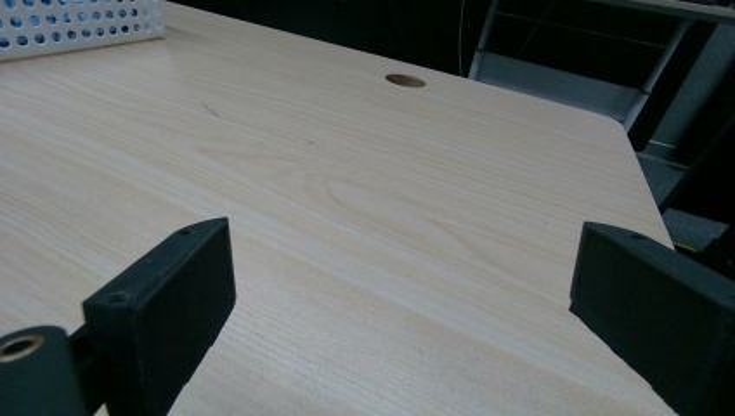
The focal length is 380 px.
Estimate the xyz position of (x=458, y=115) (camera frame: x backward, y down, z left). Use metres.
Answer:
(-0.380, -0.093, -0.092)

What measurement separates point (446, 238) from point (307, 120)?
168mm

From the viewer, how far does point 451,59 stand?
2210mm

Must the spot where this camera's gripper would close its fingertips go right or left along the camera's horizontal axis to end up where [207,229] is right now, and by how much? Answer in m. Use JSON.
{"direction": "left", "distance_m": 0.043}

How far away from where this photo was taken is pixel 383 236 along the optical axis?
8.04 inches

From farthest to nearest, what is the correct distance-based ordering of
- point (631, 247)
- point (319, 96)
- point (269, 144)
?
point (319, 96)
point (269, 144)
point (631, 247)

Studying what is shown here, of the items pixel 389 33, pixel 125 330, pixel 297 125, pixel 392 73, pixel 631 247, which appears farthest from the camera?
pixel 389 33

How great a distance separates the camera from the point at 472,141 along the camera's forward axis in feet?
1.080

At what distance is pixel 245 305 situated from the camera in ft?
0.507

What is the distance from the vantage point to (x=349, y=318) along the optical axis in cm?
15.7

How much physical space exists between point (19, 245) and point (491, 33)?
2.124 metres

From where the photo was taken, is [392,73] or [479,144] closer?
[479,144]

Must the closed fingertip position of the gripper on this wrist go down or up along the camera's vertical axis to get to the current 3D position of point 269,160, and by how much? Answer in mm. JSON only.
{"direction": "up", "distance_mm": 38}

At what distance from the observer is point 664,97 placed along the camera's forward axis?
1.995m

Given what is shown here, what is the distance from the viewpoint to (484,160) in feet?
0.984

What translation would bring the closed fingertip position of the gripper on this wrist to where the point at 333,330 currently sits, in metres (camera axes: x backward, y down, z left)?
(-0.038, 0.043, 0.022)

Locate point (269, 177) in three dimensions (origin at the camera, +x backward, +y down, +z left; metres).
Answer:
(-0.235, -0.019, 0.061)

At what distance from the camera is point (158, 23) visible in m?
0.435

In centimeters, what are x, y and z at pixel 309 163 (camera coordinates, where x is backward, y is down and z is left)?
(-25.7, -3.0, 3.9)

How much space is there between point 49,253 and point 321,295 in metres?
0.119

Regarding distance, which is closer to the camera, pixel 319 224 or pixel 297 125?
pixel 319 224

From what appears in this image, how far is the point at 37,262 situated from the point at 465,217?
21.2 cm

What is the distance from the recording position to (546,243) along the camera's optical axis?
0.721ft

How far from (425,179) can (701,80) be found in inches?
95.36

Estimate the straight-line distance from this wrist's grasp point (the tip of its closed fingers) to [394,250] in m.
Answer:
0.085

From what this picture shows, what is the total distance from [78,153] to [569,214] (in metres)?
0.314

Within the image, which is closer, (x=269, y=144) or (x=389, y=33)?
(x=269, y=144)
